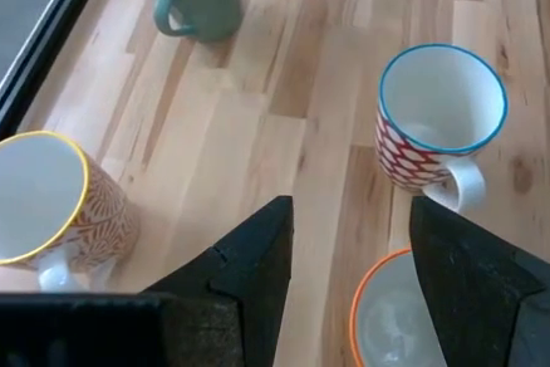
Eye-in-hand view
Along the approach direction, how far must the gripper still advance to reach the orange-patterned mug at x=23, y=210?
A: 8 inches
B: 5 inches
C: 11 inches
B
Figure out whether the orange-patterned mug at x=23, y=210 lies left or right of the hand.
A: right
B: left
B
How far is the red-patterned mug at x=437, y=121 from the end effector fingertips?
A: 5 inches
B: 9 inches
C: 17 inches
B
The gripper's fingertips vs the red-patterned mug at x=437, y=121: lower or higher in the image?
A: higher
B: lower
B
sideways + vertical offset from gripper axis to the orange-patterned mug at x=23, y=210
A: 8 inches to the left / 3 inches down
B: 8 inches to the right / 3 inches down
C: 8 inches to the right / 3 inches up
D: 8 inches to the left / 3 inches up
A
